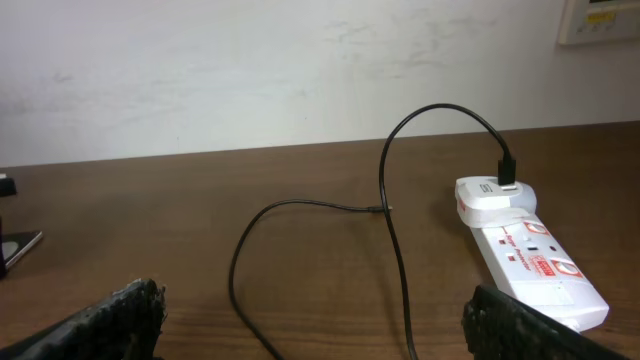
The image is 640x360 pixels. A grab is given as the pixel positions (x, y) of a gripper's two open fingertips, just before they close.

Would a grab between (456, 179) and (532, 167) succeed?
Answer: Yes

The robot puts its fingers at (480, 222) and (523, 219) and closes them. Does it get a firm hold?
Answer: No

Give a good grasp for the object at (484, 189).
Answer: [[457, 223], [547, 218]]

